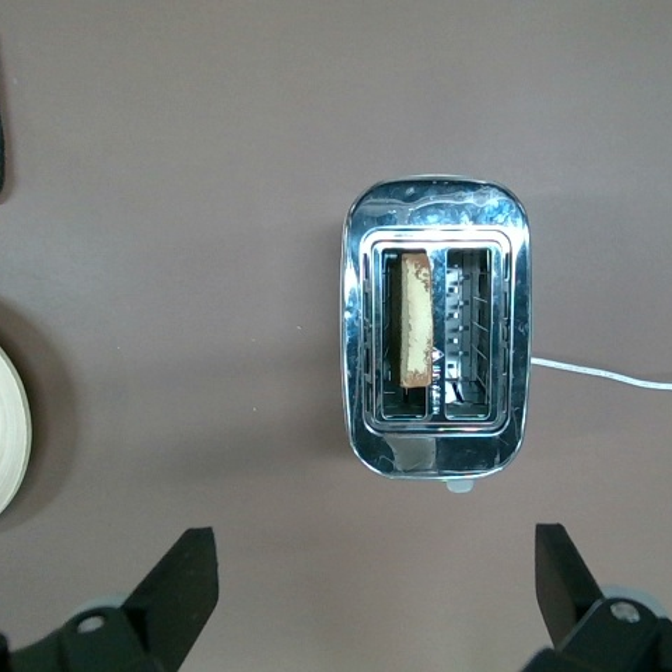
Query: find the forward offset of the toast seen at (417, 319) from the fingertips along the approach axis
Result: 26.6 cm
Query: Compute the distance between the fingertips and the toaster seen at (437, 210).
Result: 30.5 cm
Query: What horizontal-and-vertical displacement aligns the gripper with the toast seen at (417, 319)?
Result: Right by 1.8 cm / up by 4.4 cm
